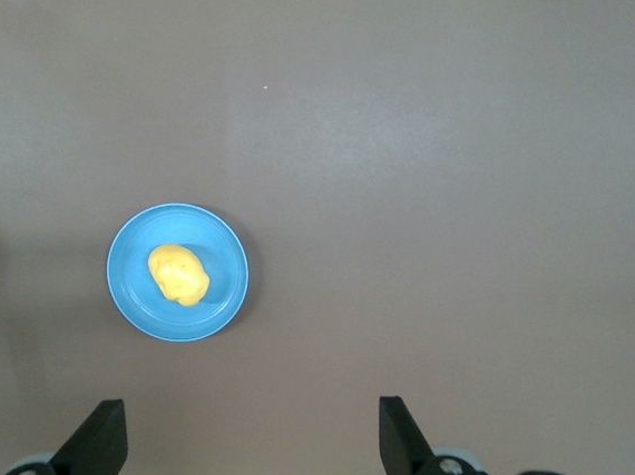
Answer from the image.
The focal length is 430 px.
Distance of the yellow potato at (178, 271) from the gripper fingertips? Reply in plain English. From the end effector fingertips to the yellow potato at (178, 271) it is 426 millimetres.
